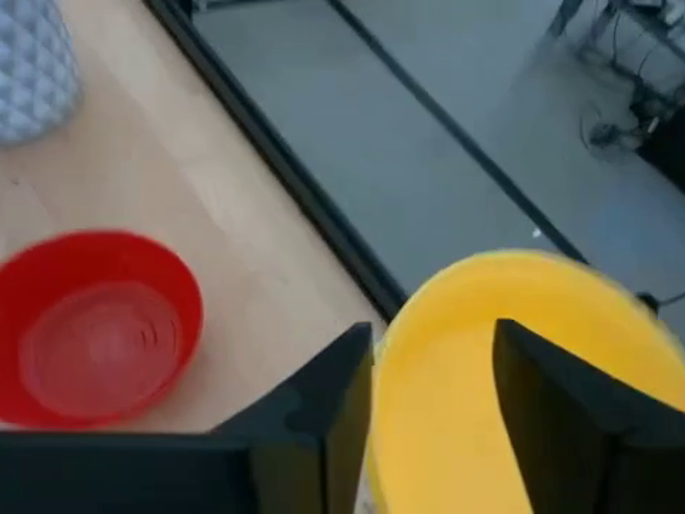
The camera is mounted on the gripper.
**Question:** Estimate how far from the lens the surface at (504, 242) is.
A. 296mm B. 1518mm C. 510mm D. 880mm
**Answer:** B. 1518mm

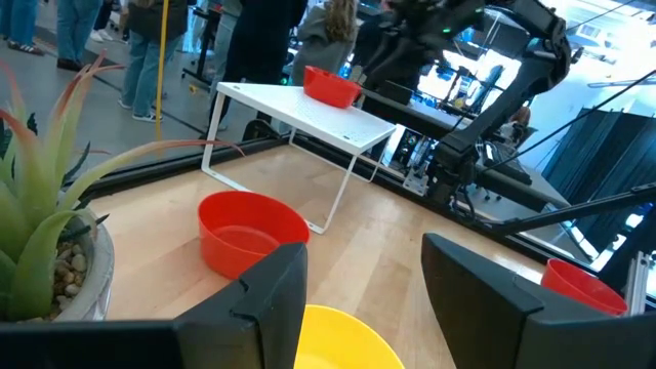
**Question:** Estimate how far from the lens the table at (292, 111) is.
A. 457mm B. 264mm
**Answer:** A. 457mm

